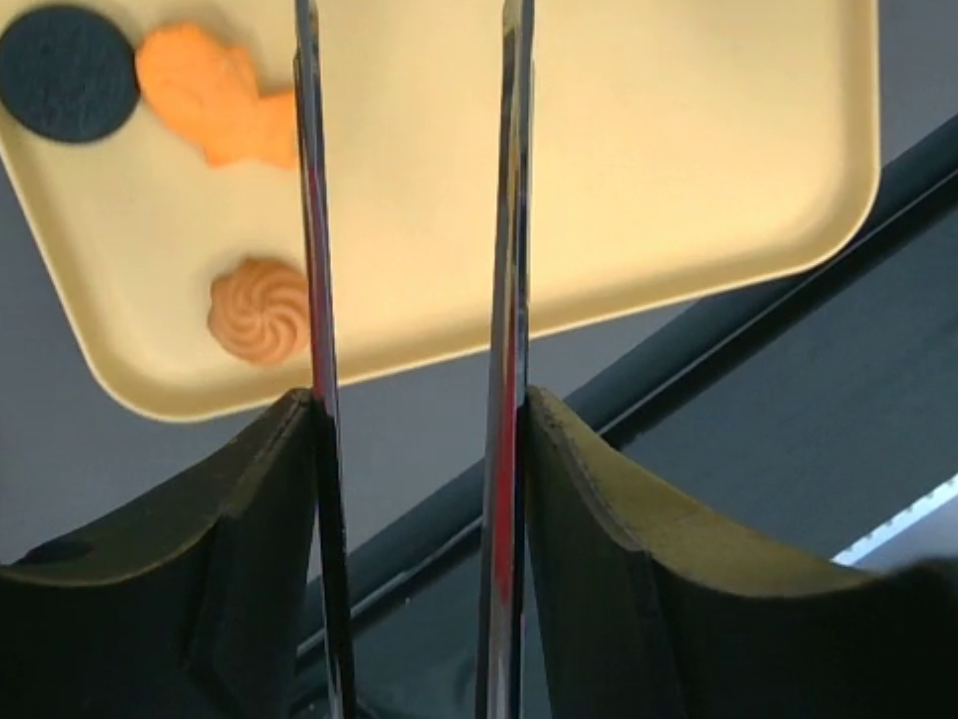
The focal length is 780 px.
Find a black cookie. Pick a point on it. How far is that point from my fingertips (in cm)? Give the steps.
Where the fingertips would meet: pixel (418, 405), depth ≈ 14.9 cm
Black cookie: pixel (64, 72), depth ≈ 25.7 cm
Forward = object depth - fingertip depth = 25.7 - 14.9 = 10.8 cm
Right of the fingertips ≈ -11.8 cm
Down from the fingertips ≈ -9.7 cm
Straight-line distance = sqrt(forward^2 + right^2 + down^2) = sqrt(10.8^2 + (-11.8)^2 + (-9.7)^2) = 18.7 cm
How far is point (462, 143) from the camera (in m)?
0.288
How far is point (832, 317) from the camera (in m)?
0.328
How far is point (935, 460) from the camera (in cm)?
35.2
